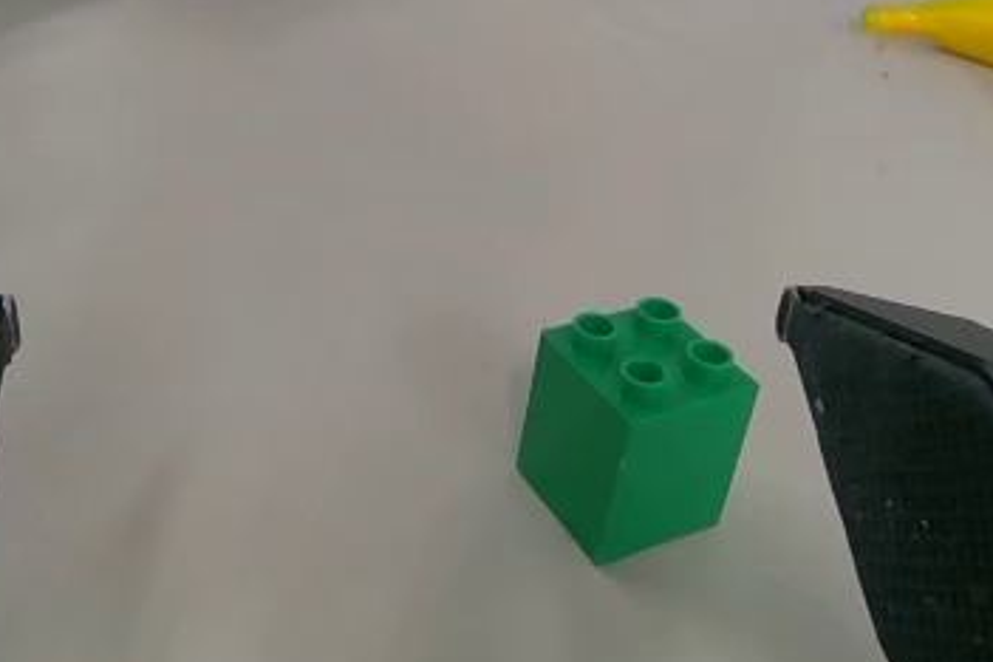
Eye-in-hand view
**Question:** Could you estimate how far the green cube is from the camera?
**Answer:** 211 millimeters.

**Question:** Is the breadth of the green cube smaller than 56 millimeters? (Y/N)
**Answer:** Y.

